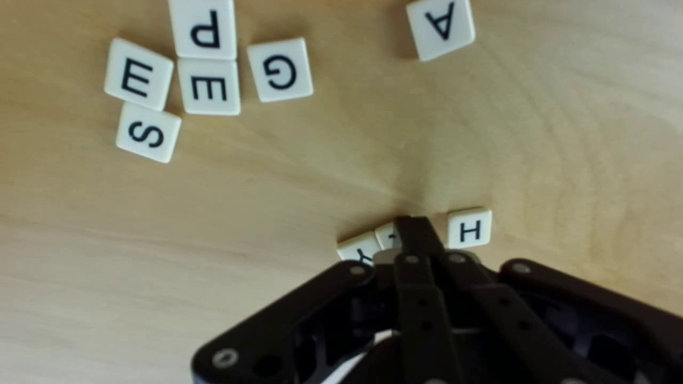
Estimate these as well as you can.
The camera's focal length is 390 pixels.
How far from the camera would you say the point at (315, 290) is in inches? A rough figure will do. 4 inches
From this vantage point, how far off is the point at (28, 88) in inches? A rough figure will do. 5 inches
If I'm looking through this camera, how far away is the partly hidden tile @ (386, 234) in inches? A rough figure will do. 7 inches
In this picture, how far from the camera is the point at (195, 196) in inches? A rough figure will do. 6 inches
